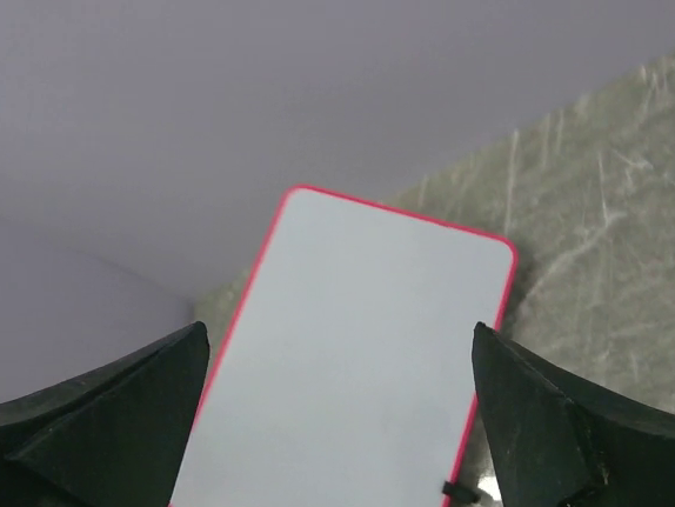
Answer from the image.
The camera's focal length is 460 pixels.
the whiteboard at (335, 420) ahead of fingertips along the gripper's pointing direction - 5.1 in
left or right from the fingertips to the whiteboard - Left
